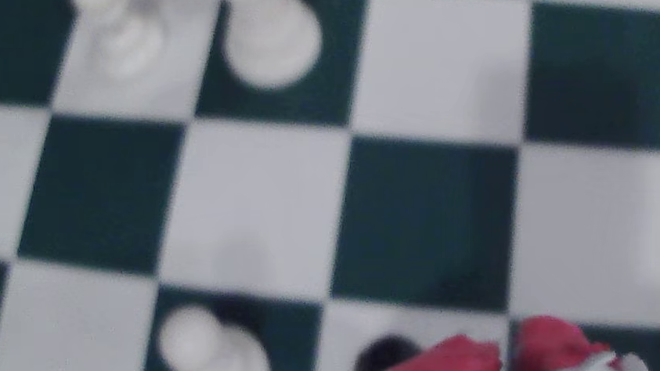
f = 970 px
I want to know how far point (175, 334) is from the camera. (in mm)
That's 167 millimeters.

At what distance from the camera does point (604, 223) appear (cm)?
I'd say 19.5 centimeters.

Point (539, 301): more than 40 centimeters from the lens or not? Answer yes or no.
no

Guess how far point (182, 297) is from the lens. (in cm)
The camera is 20.1 centimeters from point (182, 297).

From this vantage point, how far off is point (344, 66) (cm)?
About 21.9 centimeters from the camera.

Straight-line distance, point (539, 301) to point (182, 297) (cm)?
My estimate is 7.4 centimeters.

